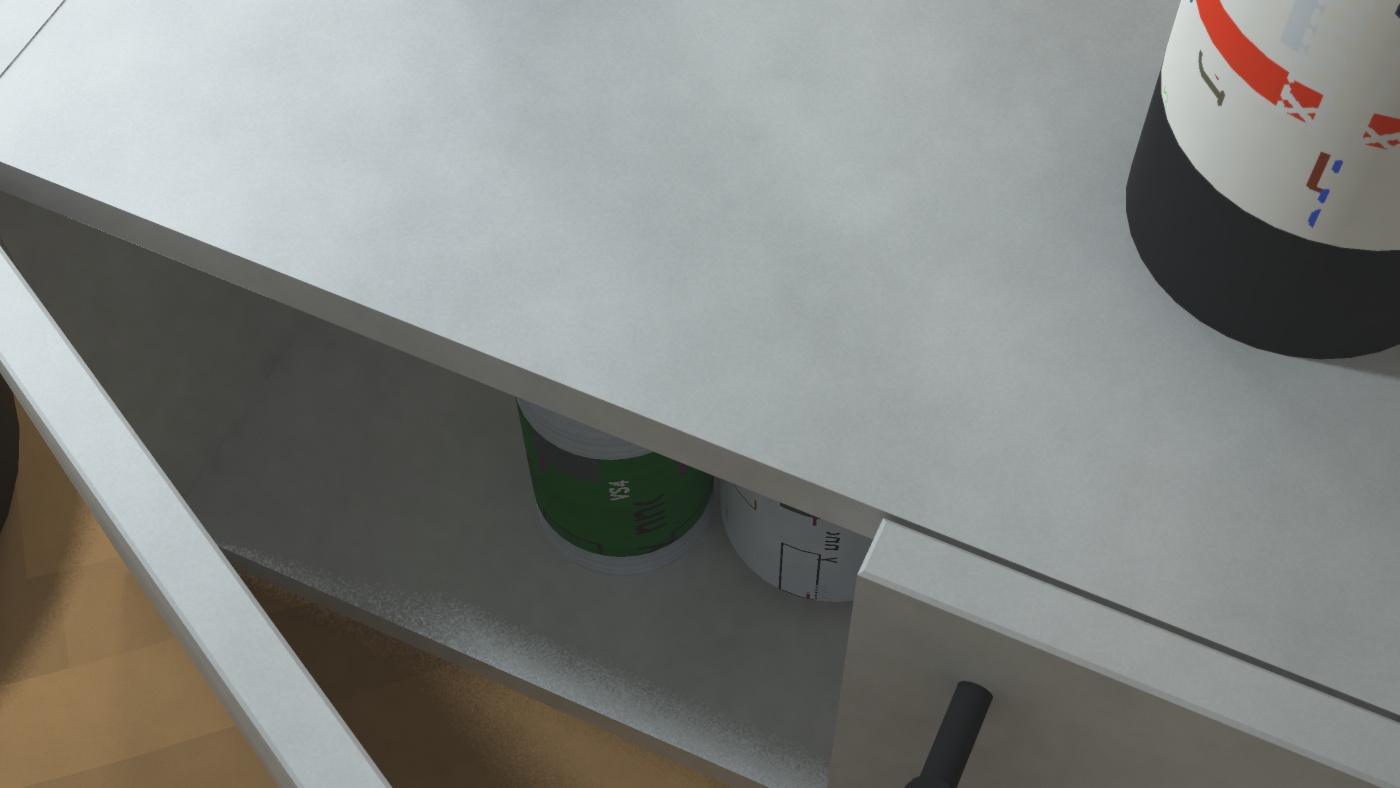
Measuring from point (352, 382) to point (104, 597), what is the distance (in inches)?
4.19

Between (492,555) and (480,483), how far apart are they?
0.088 feet

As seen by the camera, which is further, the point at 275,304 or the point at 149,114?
the point at 275,304

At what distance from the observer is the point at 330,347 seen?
629mm

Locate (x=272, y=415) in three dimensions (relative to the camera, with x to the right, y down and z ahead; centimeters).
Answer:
(-14.3, 0.7, 61.6)

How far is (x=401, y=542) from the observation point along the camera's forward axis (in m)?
0.59

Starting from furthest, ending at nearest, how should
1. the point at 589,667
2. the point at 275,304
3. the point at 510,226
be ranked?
the point at 275,304
the point at 589,667
the point at 510,226

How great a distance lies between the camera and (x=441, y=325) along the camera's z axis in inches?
15.66

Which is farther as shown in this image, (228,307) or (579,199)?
(228,307)

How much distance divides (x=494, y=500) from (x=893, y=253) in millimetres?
231

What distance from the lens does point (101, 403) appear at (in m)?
0.39

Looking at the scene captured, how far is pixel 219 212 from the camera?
414 millimetres

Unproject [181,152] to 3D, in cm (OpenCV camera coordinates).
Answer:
(-11.9, -5.6, 42.3)

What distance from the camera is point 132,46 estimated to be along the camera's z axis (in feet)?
1.44

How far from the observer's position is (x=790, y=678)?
56.5 centimetres

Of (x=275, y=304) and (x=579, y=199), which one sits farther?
(x=275, y=304)

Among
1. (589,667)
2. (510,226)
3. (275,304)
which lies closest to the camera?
(510,226)

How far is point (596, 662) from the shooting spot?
56.9 cm

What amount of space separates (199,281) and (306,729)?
9.47 inches

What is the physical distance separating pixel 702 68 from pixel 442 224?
0.241 feet

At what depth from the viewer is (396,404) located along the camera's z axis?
24.30 inches

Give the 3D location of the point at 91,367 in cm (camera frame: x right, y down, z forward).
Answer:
(-17.2, -0.7, 51.8)

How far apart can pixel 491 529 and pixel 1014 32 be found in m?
0.25
